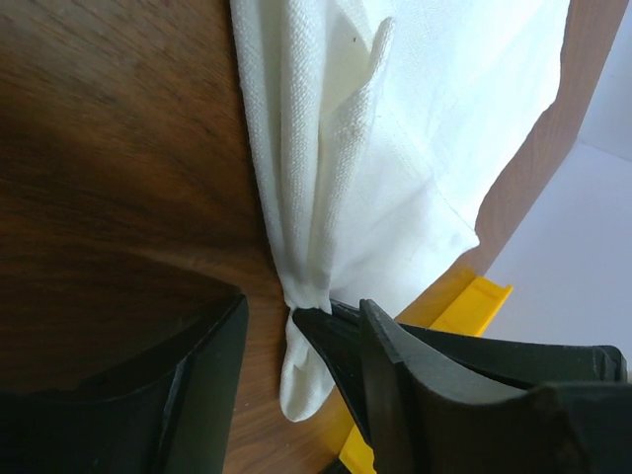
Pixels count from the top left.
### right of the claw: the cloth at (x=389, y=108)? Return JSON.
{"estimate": true}

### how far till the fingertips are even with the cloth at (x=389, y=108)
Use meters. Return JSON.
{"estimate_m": 0.050}

